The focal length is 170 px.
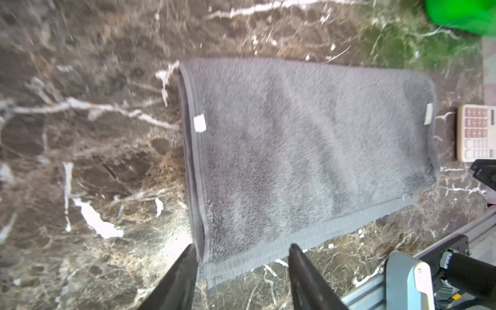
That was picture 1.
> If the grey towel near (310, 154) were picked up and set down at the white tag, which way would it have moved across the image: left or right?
Right
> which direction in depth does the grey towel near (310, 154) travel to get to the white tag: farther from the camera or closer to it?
Farther
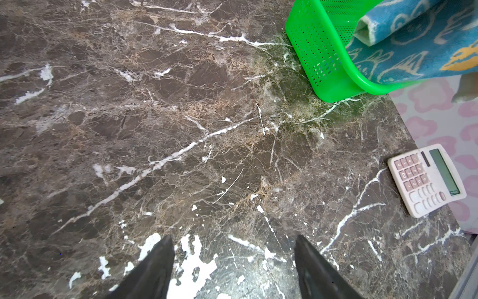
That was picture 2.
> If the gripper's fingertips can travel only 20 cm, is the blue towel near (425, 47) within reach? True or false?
False
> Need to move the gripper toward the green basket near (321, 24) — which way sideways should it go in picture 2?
Right
